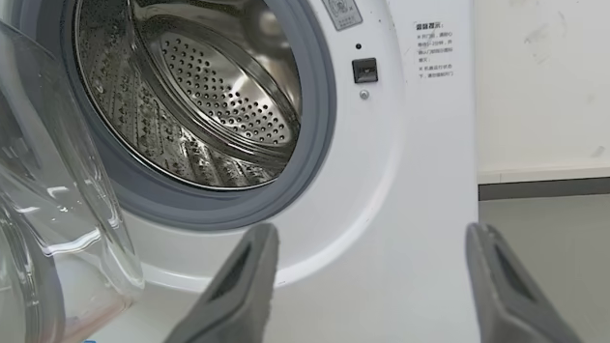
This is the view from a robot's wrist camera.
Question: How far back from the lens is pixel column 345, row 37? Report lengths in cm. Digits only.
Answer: 44.1

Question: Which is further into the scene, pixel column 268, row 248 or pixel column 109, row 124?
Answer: pixel column 109, row 124

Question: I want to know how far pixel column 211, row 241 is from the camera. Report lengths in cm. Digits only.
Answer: 58.7

